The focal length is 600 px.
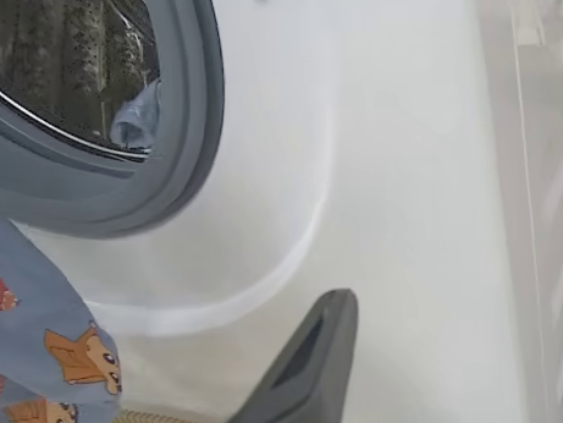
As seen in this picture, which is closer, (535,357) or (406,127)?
(406,127)

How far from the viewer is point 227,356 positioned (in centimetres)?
43.6

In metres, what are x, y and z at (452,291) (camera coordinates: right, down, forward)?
(0.086, 0.041, 0.296)

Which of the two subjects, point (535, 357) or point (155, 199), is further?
point (155, 199)

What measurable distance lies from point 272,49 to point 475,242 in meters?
0.128

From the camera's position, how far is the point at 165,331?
1.483ft

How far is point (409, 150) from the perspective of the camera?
254mm

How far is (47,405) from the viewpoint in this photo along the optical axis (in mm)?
385

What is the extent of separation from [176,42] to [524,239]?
19.5cm

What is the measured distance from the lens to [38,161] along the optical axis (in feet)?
1.652

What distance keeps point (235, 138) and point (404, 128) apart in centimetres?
10.9

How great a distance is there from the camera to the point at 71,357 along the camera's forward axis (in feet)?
1.210

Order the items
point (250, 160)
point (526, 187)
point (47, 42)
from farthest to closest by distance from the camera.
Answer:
point (47, 42)
point (250, 160)
point (526, 187)

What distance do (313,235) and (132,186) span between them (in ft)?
0.416

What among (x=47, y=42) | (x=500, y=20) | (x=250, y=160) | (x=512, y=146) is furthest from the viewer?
(x=47, y=42)

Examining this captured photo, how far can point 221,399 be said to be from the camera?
0.484 meters

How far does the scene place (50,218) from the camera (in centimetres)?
46.1

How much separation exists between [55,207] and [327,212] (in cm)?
22.4

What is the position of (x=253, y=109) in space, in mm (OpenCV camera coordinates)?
(-12, -50, 310)

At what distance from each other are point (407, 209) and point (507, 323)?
84 millimetres

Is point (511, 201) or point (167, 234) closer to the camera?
point (511, 201)

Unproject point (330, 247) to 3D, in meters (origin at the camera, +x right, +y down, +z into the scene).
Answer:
(0.026, 0.019, 0.317)

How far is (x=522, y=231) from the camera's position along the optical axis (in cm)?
28.6
